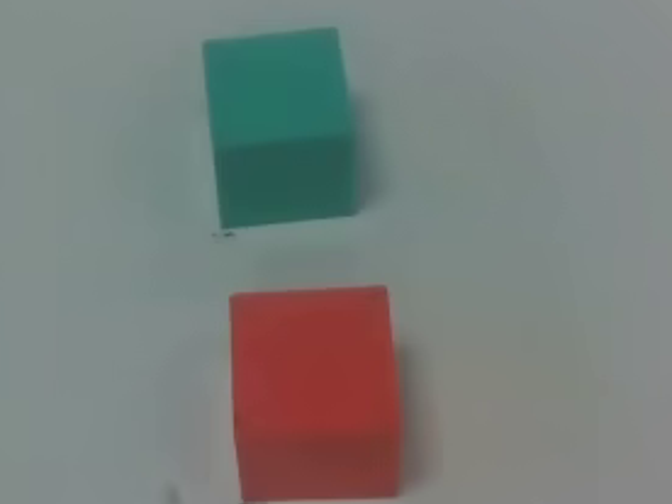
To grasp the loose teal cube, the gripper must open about 39 millimeters.
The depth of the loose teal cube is 394 millimeters.
